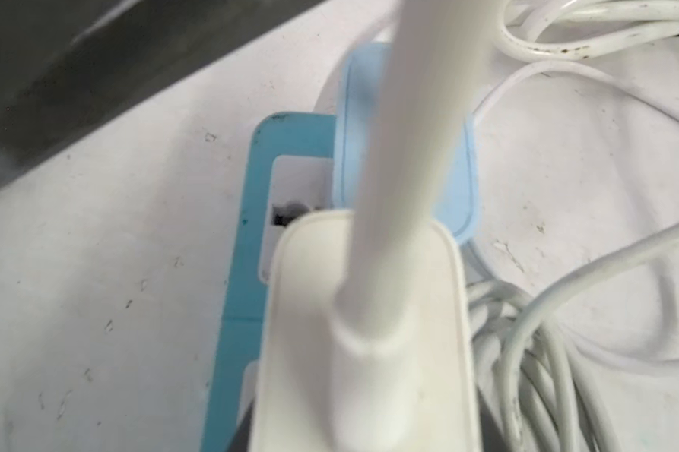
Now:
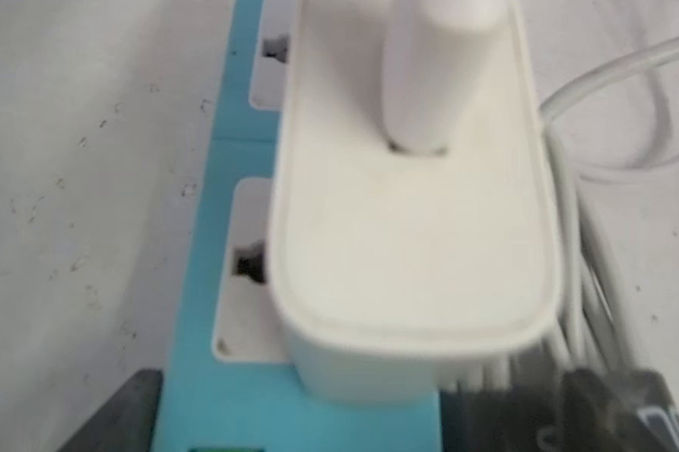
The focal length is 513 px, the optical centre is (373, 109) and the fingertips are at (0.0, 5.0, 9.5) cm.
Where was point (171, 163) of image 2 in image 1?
[195, 349]
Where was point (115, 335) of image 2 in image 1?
out of view
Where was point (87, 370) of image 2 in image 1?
out of view
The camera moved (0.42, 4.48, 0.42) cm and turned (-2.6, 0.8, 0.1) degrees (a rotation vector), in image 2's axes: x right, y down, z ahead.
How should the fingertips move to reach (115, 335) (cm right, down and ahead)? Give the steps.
Same point in image 1: out of view, so can't triangulate
Estimated depth ~ 12.4 cm
Right of the camera ~ -6.2 cm
Down from the camera ~ 5.1 cm
From the fingertips = (right, down, depth) - fingertips = (-6.2, 5.1, 12.4) - (0.0, 5.0, 9.5) = (-6.2, 0.1, 2.9) cm
Between the fingers? no
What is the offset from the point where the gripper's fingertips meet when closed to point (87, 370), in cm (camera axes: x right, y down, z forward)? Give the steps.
Same point in image 1: out of view, so can't triangulate
Estimated depth ~ 12.0 cm
Right of the camera ~ -6.7 cm
Down from the camera ~ 5.7 cm
From the fingertips = (right, down, depth) - fingertips = (-6.7, 5.7, 12.0) - (0.0, 5.0, 9.5) = (-6.7, 0.7, 2.5) cm
Between the fingers? no
